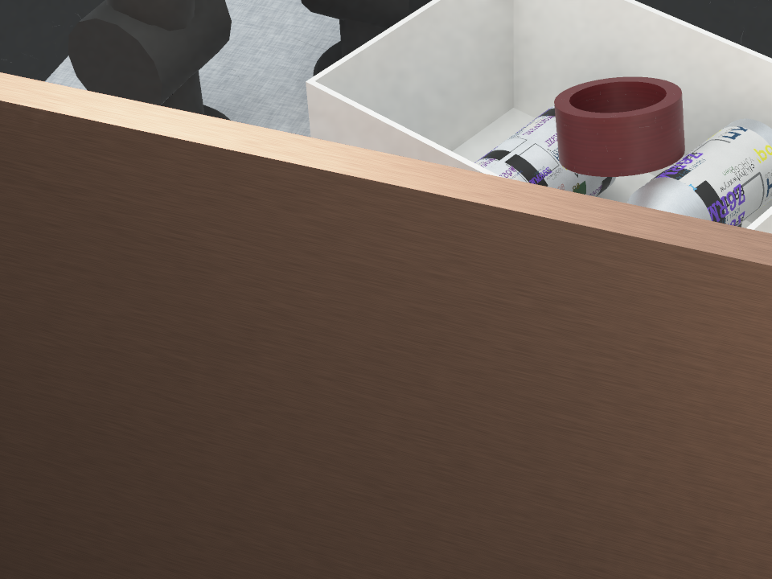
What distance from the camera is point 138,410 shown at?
96.4 cm

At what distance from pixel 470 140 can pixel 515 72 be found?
7.6 cm

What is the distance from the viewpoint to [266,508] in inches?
38.44

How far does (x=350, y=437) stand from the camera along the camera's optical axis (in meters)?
0.911

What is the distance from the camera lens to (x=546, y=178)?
1504 millimetres

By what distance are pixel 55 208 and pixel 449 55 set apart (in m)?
0.756

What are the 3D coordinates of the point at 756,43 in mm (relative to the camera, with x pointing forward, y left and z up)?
(3079, -628, 417)

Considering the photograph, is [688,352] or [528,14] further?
[528,14]

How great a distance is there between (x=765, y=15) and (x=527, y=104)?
1.573 metres

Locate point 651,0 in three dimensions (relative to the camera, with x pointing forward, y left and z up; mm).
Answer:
(3194, -468, 509)

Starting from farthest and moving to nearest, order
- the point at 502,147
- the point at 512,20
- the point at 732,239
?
the point at 512,20 > the point at 502,147 > the point at 732,239

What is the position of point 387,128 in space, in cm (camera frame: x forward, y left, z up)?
(141.8, -0.1, 12.6)

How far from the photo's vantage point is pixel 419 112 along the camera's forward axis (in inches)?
62.72

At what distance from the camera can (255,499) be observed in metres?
0.975

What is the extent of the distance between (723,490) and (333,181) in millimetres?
229

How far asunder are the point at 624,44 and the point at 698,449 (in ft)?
2.597

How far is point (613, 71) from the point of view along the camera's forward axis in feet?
5.198

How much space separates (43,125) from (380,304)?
179 mm

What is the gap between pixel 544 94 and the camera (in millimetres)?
1664

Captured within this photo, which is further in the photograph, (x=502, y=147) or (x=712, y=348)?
(x=502, y=147)

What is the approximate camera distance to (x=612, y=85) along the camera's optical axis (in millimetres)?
1462

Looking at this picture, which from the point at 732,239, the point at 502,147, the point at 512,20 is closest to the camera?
the point at 732,239
